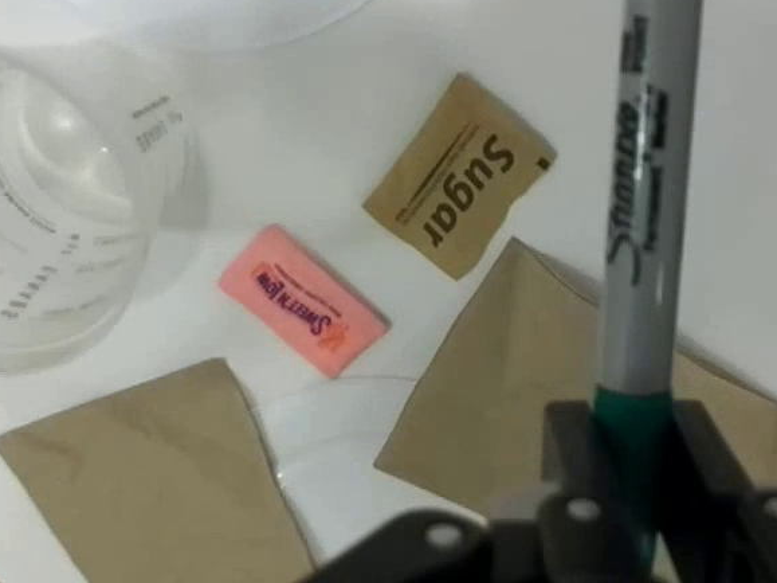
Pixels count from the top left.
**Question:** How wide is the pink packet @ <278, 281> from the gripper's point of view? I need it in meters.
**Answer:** 0.03 meters.

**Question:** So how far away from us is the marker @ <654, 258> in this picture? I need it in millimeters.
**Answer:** 154 millimeters.

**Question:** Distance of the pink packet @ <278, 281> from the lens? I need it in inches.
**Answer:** 15 inches.

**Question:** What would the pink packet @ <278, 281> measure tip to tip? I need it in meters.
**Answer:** 0.06 meters.

